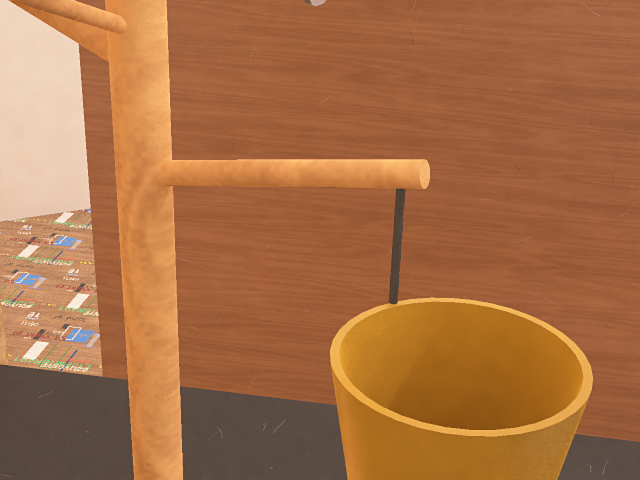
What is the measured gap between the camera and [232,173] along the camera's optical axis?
1.144 ft

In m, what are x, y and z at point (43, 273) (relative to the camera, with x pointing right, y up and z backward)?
(-0.823, -0.100, -2.893)

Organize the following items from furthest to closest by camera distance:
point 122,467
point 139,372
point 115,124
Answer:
point 122,467, point 139,372, point 115,124

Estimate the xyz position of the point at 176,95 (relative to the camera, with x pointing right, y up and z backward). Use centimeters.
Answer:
(-11.9, 12.0, -80.6)

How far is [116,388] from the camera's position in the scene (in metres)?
0.648

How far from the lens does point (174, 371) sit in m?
0.403

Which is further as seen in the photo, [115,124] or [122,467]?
[122,467]

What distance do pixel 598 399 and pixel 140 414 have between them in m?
0.554

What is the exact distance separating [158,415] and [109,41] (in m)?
0.156

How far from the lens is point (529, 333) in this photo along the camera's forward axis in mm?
335

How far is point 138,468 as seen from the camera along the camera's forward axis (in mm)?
420

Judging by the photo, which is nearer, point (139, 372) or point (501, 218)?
point (139, 372)

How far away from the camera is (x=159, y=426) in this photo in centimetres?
40.8

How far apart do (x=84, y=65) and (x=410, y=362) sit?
0.547 m

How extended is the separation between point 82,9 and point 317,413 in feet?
1.221

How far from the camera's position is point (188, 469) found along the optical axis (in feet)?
1.879

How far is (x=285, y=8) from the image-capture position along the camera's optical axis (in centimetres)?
76.1

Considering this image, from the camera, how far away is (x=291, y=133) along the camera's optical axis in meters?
0.802

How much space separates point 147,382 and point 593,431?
576 millimetres

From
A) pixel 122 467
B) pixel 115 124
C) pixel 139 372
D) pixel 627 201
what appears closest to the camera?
pixel 115 124

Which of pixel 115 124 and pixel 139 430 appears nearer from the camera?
pixel 115 124

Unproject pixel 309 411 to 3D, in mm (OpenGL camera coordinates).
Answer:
(-7, -111, -631)

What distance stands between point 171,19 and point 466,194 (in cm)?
27.8
